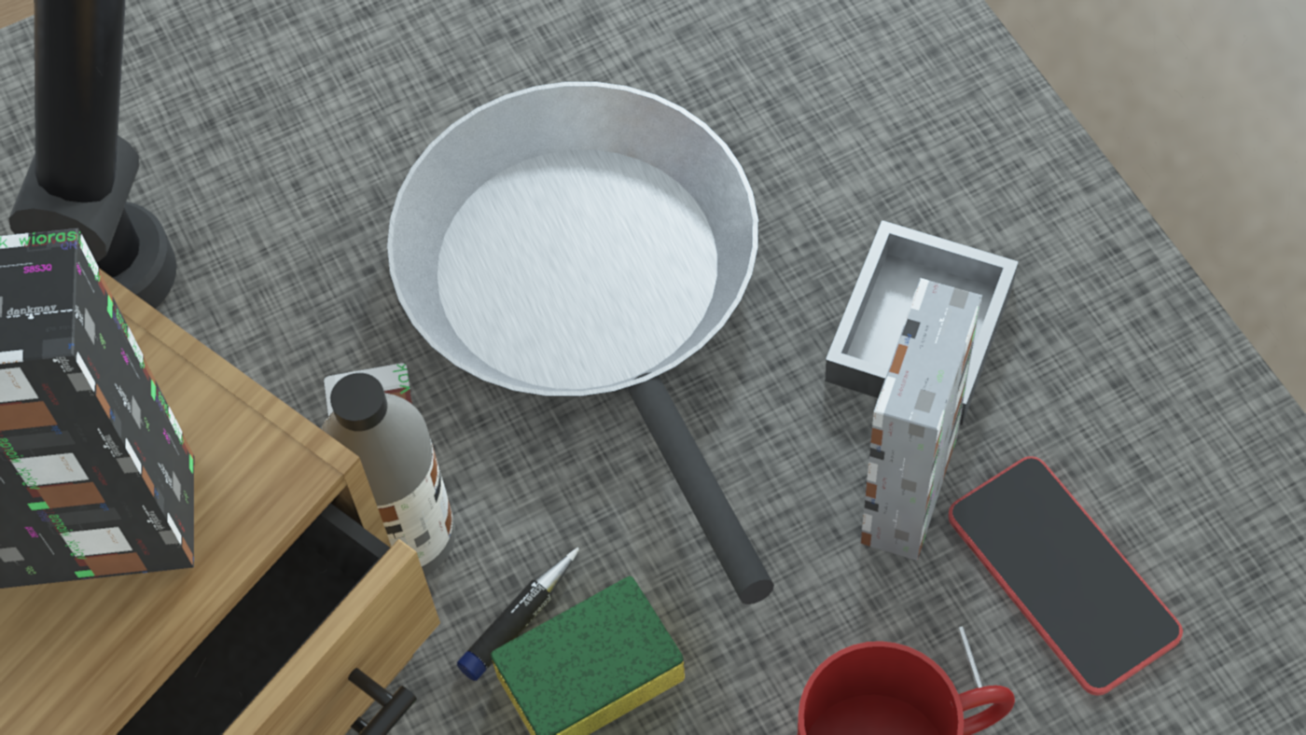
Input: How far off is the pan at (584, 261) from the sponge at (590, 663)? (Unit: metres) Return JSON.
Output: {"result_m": 0.30}
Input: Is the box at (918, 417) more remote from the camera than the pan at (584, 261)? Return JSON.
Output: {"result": false}
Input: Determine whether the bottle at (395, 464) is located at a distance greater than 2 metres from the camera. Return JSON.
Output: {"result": false}
